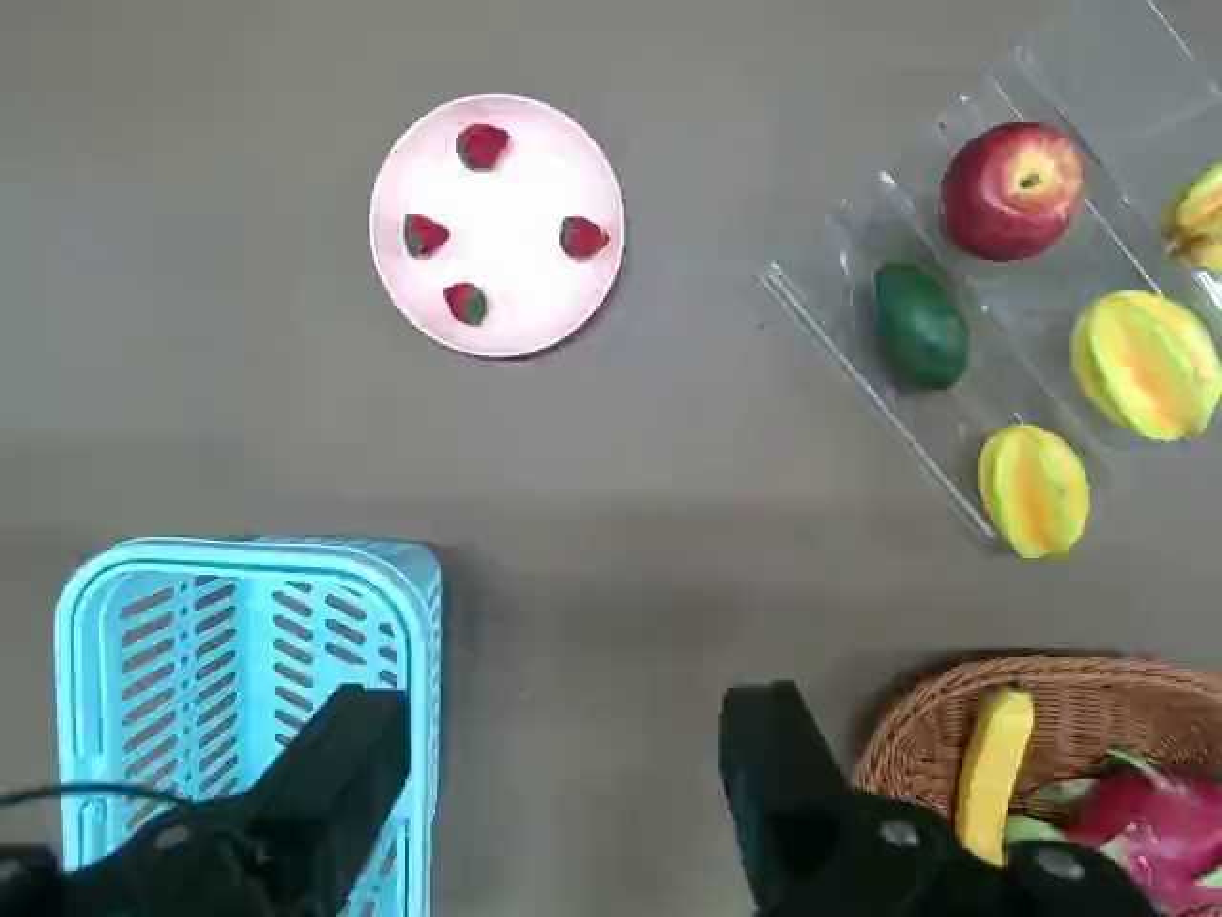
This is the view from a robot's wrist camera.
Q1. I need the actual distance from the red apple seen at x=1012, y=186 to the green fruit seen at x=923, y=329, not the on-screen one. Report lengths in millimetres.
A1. 111 millimetres

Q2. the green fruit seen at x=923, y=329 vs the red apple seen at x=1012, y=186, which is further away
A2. The green fruit sits farther back.

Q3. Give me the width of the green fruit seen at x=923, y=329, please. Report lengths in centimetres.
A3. Looks like 6.1 centimetres.

